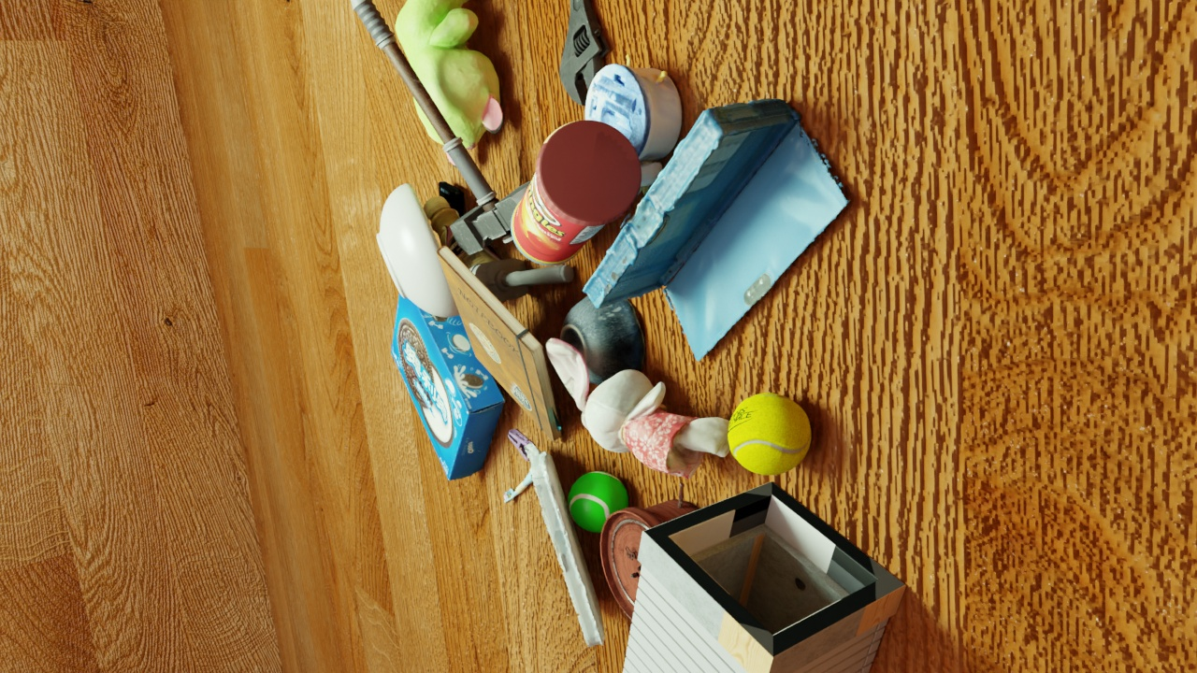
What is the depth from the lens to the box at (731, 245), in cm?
69.4
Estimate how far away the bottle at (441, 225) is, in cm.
107.1
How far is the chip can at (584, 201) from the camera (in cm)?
78.9
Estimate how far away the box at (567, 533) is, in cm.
97.1
